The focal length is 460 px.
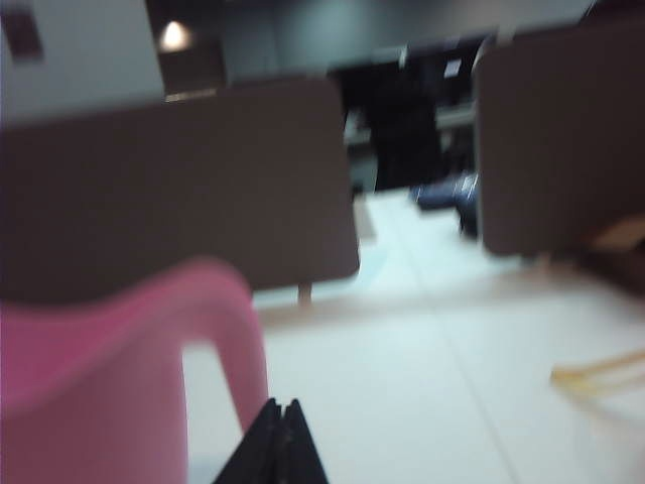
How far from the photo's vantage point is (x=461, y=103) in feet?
12.206

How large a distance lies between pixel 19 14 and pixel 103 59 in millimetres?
376

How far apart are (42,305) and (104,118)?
0.350m

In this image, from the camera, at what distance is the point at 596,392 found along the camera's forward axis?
465mm

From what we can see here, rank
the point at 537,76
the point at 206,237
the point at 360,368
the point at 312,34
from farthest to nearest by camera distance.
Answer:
1. the point at 312,34
2. the point at 206,237
3. the point at 537,76
4. the point at 360,368

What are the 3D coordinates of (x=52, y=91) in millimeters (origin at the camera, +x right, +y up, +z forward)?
(-1272, 690, 2125)

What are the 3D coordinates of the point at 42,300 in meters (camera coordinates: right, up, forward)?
(-0.491, -0.104, 0.792)

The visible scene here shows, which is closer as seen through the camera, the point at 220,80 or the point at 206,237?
the point at 206,237

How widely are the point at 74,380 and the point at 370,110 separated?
278.3 cm

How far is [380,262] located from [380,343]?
1.014ft

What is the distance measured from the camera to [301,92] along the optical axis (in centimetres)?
67.6

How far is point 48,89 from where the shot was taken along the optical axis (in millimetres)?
2111

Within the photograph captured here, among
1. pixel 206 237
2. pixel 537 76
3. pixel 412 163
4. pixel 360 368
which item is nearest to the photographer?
pixel 360 368

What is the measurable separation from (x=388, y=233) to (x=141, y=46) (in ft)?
6.334

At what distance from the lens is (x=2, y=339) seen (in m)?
0.338

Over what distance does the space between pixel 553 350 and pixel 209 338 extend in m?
0.427

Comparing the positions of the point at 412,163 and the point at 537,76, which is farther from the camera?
the point at 412,163

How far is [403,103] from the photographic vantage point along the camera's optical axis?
2.782m

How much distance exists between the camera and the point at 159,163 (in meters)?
0.710

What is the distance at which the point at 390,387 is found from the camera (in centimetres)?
52.6

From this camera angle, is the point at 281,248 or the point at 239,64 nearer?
the point at 281,248

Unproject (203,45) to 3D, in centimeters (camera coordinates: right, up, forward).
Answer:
(-125.1, 194.6, 460.4)

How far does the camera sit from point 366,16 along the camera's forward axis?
434.5cm
